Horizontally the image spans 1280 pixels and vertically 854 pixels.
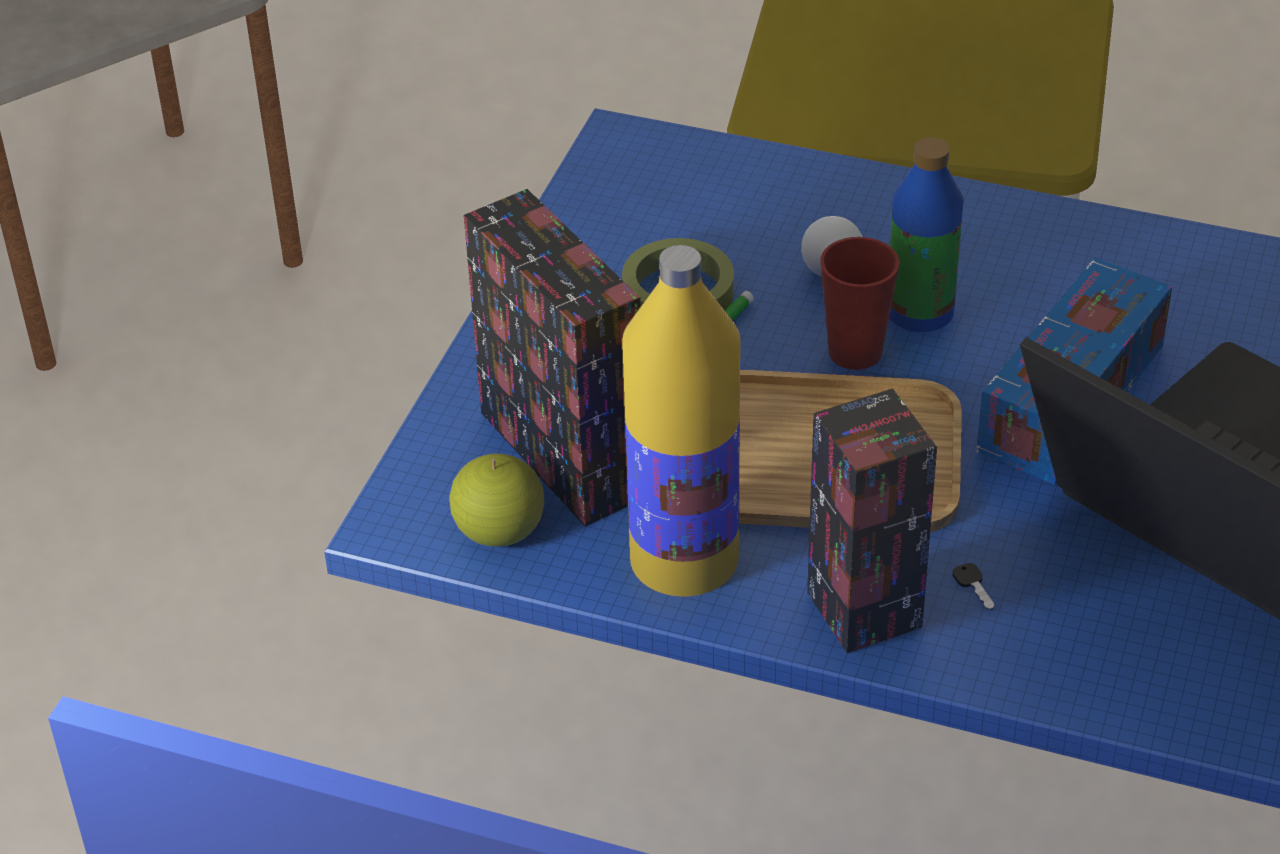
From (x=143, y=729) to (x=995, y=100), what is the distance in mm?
1672

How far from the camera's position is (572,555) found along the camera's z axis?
2.022 meters

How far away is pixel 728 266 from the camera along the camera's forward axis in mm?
2249

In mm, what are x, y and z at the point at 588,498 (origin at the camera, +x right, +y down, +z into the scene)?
(-42, 58, 2025)

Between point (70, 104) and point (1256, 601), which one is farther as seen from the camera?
point (70, 104)

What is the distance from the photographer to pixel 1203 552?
1953 millimetres

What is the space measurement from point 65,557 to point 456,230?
788 millimetres

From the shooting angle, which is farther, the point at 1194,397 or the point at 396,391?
the point at 396,391

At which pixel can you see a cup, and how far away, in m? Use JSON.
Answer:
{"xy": [858, 299], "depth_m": 2.113}

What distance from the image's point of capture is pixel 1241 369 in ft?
7.054

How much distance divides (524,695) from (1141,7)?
1.699 meters

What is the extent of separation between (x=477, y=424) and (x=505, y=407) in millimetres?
56

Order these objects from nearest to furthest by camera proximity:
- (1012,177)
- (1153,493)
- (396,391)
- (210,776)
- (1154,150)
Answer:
(210,776), (1153,493), (1012,177), (396,391), (1154,150)

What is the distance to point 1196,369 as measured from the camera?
7.059 ft

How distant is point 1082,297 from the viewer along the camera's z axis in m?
2.135

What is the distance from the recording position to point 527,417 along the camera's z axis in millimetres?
2057

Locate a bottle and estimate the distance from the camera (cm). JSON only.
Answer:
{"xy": [682, 433], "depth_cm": 186.4}

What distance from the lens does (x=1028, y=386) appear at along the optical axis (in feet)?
6.739

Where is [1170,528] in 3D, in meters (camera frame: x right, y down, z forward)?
(0.417, 0.080, 1.961)
